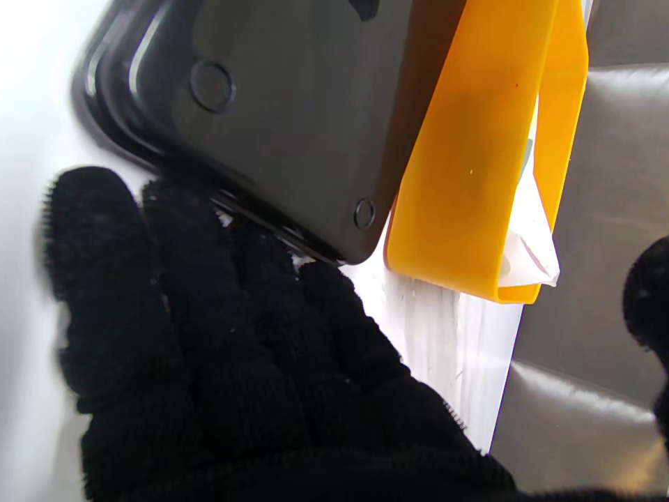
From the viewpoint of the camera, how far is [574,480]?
418 millimetres

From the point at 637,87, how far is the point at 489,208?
443mm

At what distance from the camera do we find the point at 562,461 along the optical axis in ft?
1.409

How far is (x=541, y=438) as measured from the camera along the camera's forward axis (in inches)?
17.58

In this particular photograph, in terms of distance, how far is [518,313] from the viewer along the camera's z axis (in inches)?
18.28

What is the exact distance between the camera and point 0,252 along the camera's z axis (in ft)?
0.284

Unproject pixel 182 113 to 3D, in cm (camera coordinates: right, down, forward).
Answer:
(-3.9, -3.5, 9.9)

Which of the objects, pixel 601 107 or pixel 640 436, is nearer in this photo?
pixel 640 436

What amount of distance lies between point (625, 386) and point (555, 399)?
0.074 meters

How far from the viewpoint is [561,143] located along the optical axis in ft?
0.817

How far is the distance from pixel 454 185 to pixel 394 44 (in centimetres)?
6.8

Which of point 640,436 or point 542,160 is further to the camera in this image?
point 640,436

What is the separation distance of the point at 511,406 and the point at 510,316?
0.126 metres

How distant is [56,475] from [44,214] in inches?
2.75

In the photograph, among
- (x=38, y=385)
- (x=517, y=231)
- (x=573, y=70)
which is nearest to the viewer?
(x=38, y=385)

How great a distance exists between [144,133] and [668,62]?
587mm

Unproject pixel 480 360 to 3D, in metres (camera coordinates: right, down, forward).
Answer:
(0.148, 0.111, 0.381)

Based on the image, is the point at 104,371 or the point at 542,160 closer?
the point at 104,371

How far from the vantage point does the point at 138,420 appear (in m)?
0.073

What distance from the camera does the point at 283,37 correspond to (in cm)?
11.9

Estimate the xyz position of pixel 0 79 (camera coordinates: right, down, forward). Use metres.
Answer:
(-0.071, -0.036, 0.082)

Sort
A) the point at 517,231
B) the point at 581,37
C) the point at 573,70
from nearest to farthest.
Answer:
1. the point at 517,231
2. the point at 581,37
3. the point at 573,70

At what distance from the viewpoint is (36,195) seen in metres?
0.090
